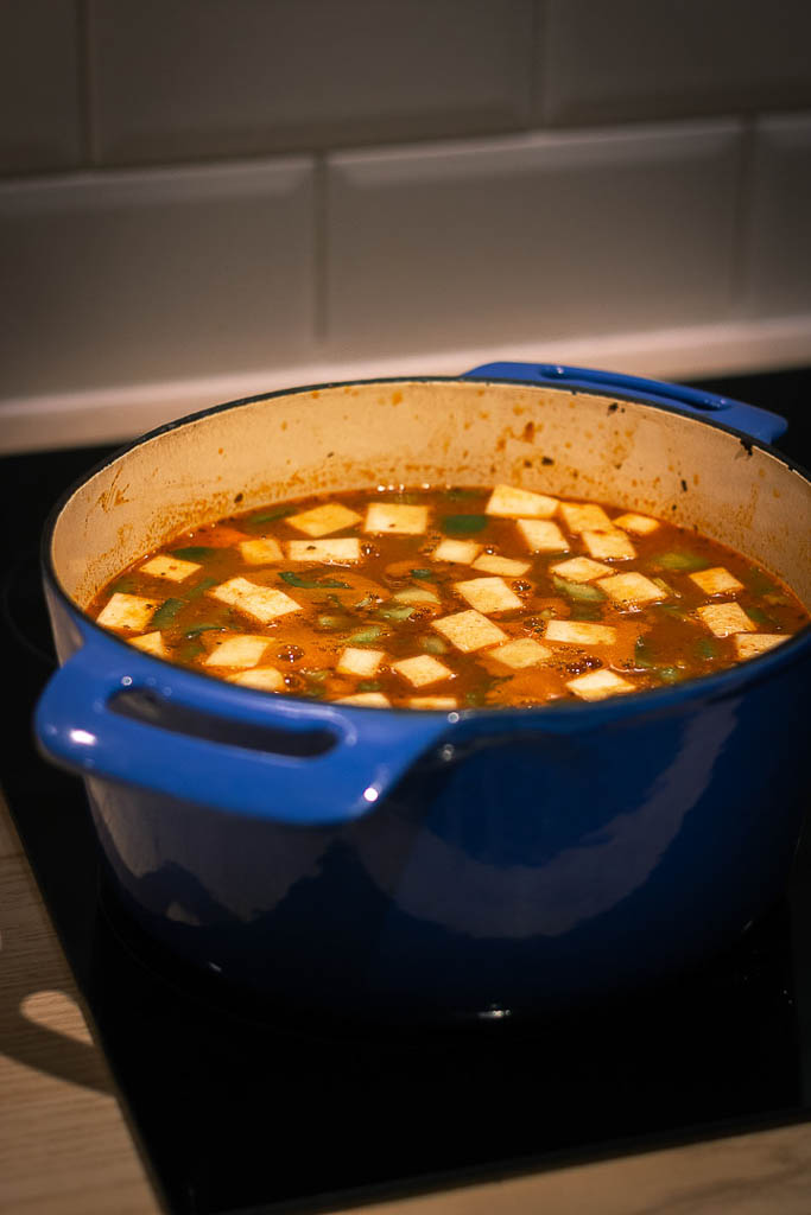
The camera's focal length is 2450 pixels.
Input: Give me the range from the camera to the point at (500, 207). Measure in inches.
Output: 45.3
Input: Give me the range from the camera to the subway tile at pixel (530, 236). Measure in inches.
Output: 45.8
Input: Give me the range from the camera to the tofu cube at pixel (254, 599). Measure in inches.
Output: 33.4
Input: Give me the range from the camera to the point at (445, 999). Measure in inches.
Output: 28.5
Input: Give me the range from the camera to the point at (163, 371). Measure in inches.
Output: 44.5
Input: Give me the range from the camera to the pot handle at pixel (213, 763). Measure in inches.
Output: 26.5
